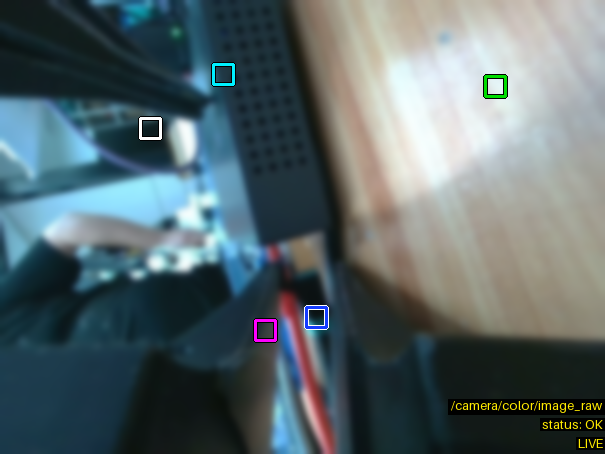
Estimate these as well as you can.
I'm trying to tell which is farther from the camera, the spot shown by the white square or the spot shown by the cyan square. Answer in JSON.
{"answer": "spot shown by the white square"}
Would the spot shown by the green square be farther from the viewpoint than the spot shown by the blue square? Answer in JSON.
{"answer": false}
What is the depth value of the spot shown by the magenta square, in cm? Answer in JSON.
{"answer_cm": 11.1}
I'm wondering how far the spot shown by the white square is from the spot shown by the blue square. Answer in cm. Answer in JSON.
{"answer_cm": 548.4}
